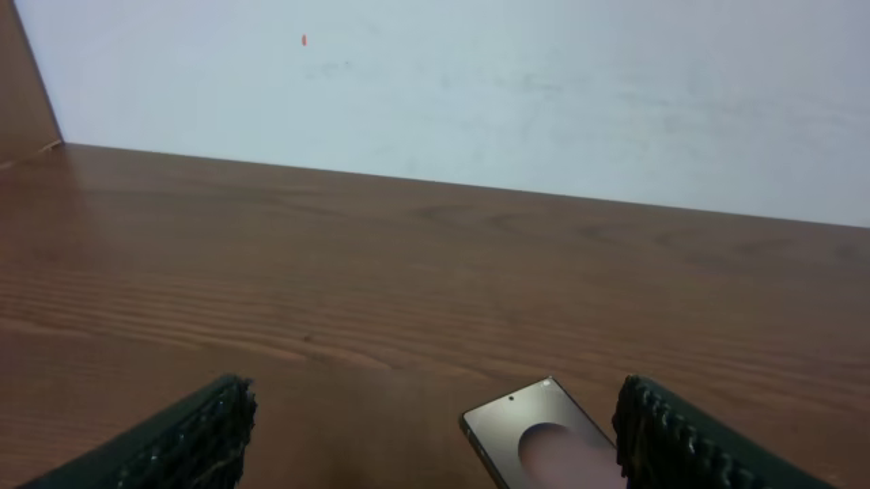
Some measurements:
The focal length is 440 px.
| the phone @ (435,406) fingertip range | 9 in. |
